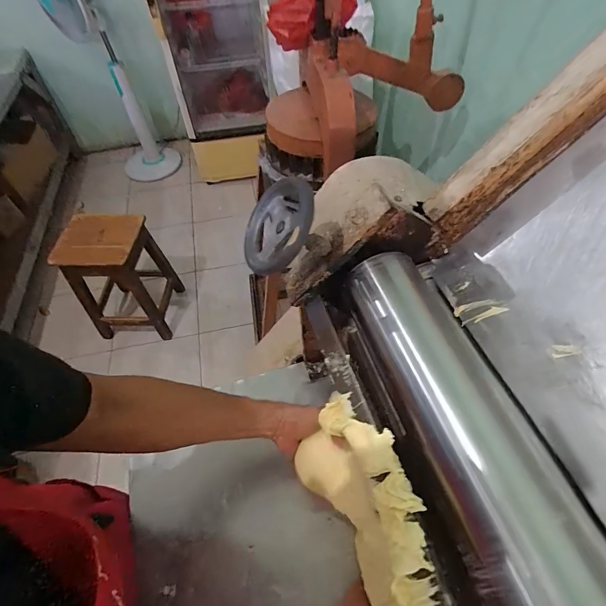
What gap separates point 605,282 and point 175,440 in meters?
0.546

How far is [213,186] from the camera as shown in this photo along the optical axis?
8.292 ft

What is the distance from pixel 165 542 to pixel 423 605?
437 millimetres

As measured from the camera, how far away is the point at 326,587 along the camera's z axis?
54.5 centimetres

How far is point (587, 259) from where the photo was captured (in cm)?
41.8

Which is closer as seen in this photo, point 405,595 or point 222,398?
point 405,595

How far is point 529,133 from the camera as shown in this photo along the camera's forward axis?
0.424m

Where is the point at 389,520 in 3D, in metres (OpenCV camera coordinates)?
(0.084, 0.212, 0.353)

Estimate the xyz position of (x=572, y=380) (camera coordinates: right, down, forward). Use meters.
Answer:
(0.300, 0.086, 0.404)

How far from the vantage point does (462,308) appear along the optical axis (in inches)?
20.14

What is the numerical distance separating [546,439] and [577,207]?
0.275m

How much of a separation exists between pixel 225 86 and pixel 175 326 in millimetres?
1622

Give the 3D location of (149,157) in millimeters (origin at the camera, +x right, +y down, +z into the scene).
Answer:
(-1073, -1015, 2540)

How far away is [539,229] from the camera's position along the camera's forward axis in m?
0.465

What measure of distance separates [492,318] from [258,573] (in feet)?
1.714

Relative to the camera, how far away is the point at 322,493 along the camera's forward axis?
0.532m

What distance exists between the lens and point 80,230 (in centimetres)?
140.8

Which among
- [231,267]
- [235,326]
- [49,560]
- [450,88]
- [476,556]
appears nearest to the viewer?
[49,560]

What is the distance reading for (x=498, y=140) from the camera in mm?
456

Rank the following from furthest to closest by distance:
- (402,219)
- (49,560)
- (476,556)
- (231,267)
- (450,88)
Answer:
(231,267) > (450,88) > (402,219) > (476,556) > (49,560)

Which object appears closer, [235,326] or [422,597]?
[422,597]

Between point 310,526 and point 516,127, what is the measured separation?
26.09 inches
